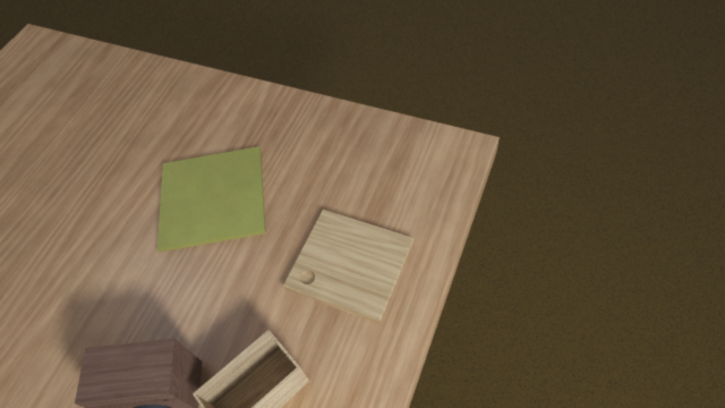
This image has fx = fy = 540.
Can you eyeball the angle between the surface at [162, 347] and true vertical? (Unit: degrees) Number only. 90
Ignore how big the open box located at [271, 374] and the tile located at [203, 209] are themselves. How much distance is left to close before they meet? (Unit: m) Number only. 0.116
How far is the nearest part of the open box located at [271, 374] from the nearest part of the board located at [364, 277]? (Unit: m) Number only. 0.049
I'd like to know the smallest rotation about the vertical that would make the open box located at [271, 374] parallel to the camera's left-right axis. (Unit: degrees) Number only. 42
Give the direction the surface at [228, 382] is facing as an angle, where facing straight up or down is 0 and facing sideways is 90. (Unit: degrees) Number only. 90
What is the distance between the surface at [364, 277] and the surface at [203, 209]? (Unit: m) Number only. 0.185
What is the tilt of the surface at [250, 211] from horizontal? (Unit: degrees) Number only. 0
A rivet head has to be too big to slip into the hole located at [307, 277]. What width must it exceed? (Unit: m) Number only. 0.014
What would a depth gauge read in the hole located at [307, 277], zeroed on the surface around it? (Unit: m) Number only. 0.005
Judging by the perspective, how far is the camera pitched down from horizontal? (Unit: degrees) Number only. 57
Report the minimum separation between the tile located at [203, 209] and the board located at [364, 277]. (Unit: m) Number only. 0.045
